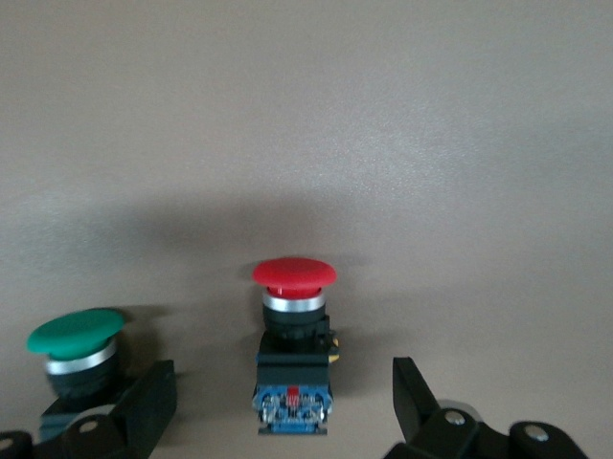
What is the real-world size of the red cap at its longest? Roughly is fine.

Approximately 4 centimetres.

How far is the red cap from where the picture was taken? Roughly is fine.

17 centimetres.

